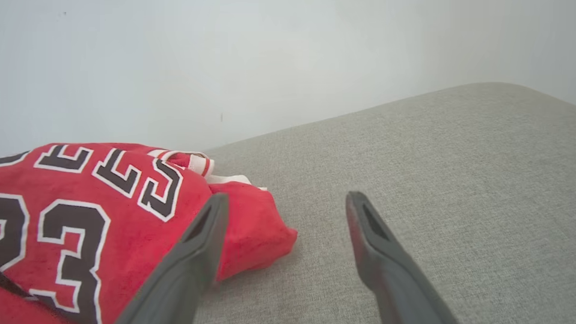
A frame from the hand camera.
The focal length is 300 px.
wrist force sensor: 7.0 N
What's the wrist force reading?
The wrist force sensor reads 7.0 N.

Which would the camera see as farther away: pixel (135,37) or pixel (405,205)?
pixel (135,37)

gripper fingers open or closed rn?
open

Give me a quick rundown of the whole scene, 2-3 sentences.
A red sports jersey with lettering and numbers lies on the left side of a grey, fabric-like surface. Behind it is a plain pale wall. Two dark gripper fingers come in from the bottom, and the right side of the surface is bare.

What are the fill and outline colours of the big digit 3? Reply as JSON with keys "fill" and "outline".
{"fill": "black", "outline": "white"}

